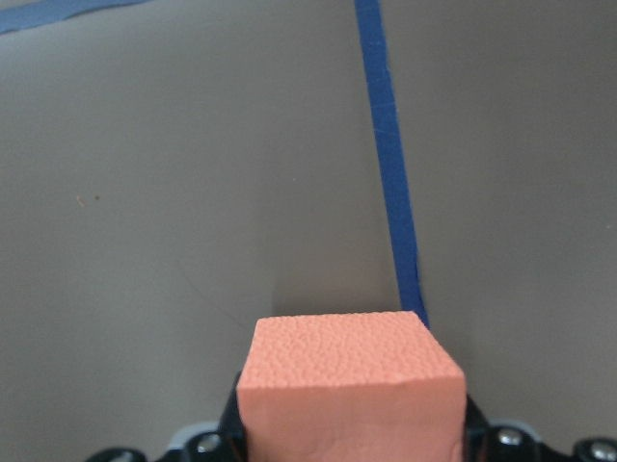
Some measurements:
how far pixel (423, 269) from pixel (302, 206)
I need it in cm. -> Around 5.3 cm
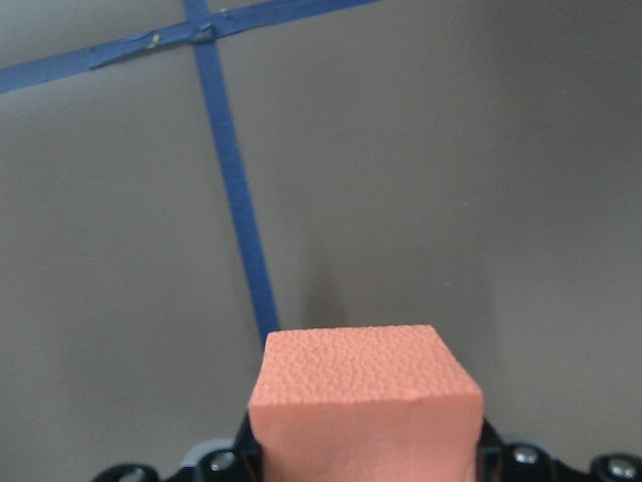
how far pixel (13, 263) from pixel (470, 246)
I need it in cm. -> Around 20.1 cm
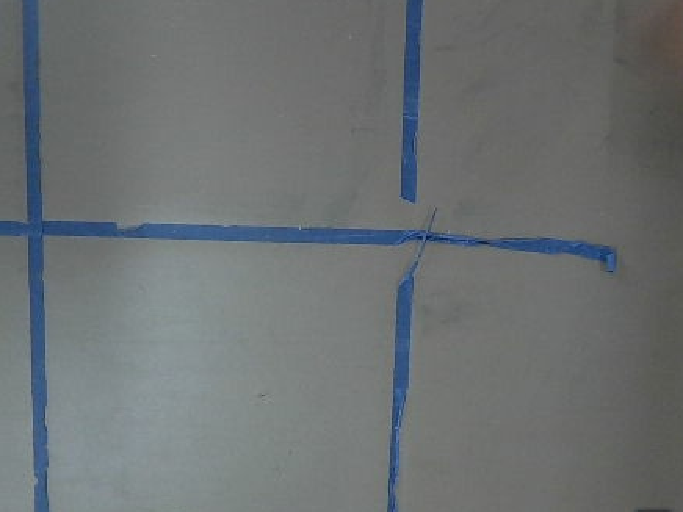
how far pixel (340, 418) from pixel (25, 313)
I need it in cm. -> Around 22.1 cm
